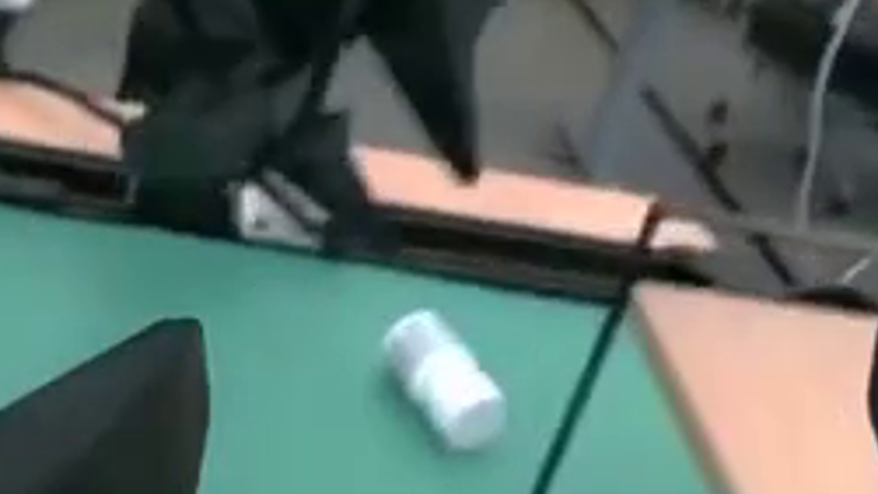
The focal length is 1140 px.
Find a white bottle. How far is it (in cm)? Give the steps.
Location: (442, 376)
Endpoints: (399, 321), (487, 438)
Span in pixels = √((487 - 399)² + (438 - 321)²) = 146 px
Physical span ≈ 7.4 cm
Depth = focal length × physical span / span in pixels = 1140 × 7.4 / 146 = 57.8 cm
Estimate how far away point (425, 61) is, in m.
0.444
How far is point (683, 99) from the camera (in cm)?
368.3
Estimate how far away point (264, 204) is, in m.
0.650
